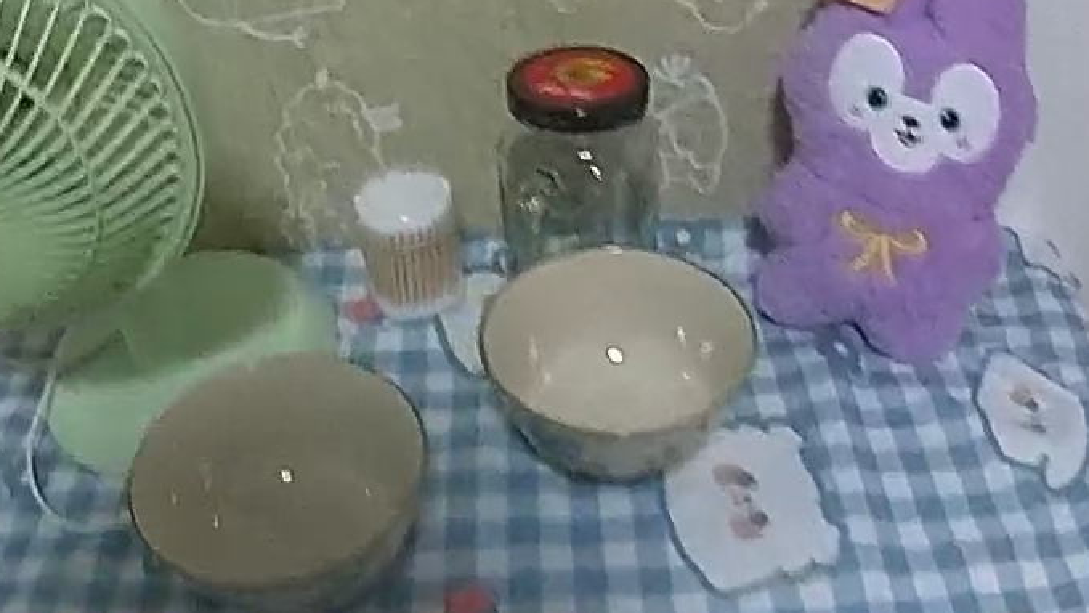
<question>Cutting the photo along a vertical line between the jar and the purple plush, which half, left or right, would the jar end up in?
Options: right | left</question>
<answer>left</answer>
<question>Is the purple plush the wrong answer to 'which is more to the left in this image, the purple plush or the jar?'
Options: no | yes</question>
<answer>yes</answer>
